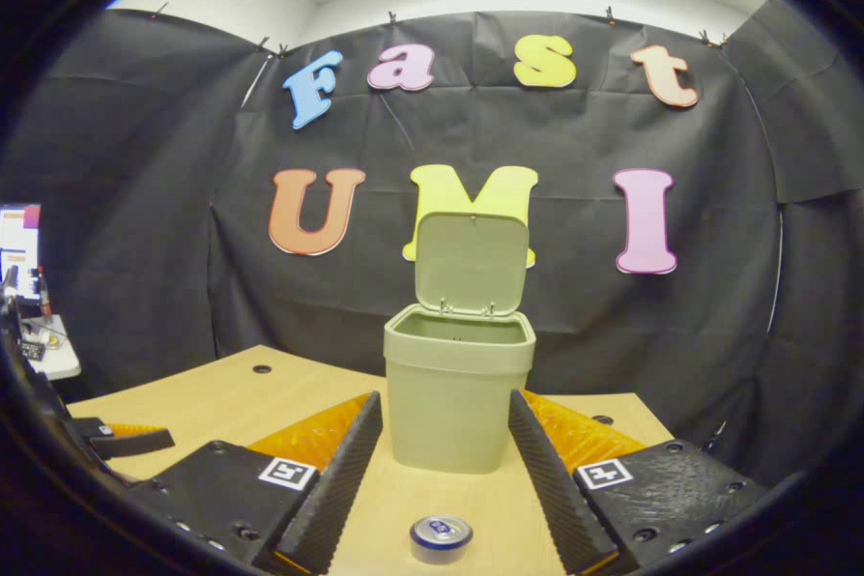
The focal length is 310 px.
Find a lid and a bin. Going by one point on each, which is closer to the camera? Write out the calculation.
Lid: at (473, 244), depth ~ 52.4 cm
Bin: at (443, 442), depth ~ 38.0 cm
Compare the depths: 38.0 < 52.4
Answer: bin
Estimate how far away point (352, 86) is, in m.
0.847
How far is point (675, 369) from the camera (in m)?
0.619
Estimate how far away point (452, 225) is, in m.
0.522
